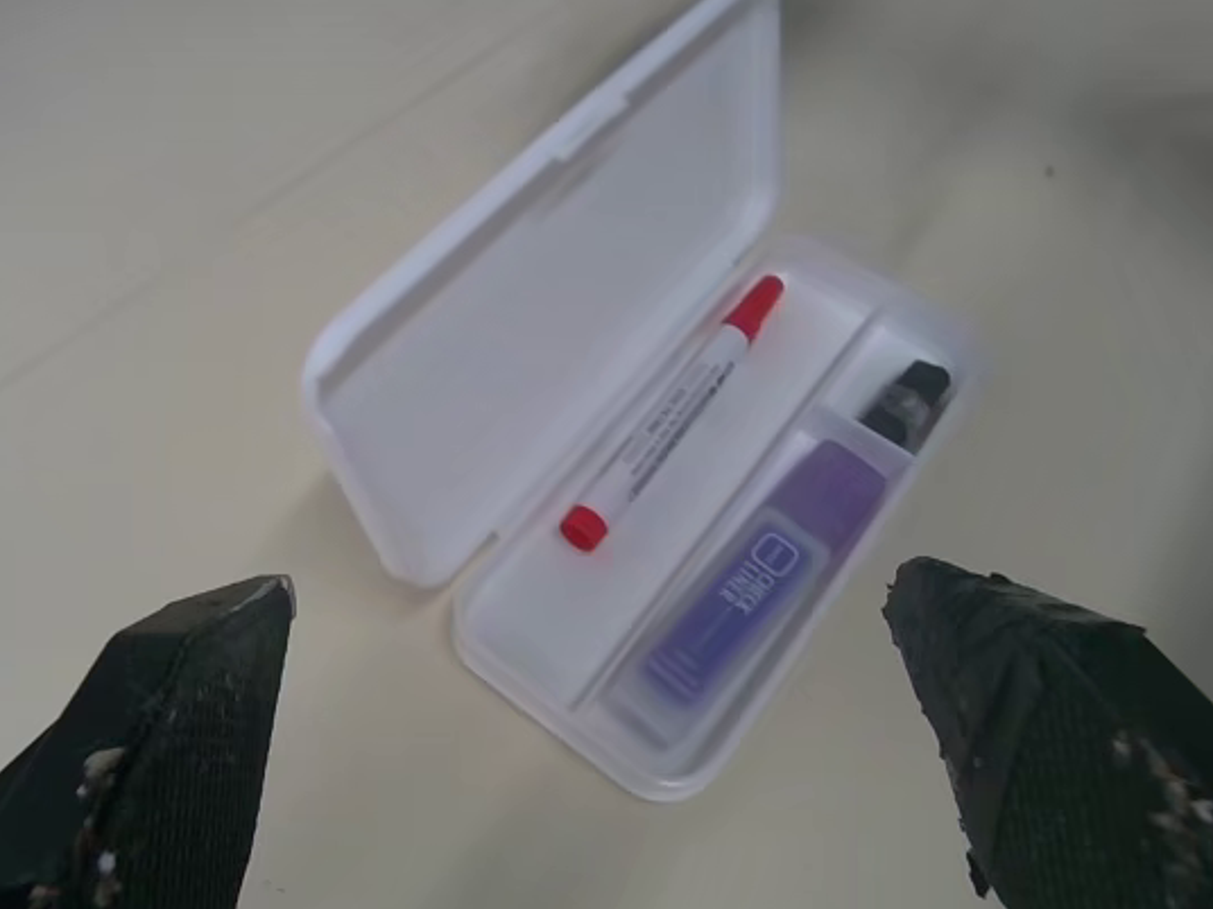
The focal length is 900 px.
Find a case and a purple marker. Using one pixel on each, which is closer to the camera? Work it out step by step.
Case: at (489, 374), depth ~ 23.4 cm
Purple marker: at (822, 507), depth ~ 26.4 cm
Compare the depths: 23.4 < 26.4
Closer: case
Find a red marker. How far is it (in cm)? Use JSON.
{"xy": [666, 423], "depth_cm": 28.3}
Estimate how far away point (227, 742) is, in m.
0.08
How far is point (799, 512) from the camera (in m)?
0.26
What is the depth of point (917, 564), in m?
0.10
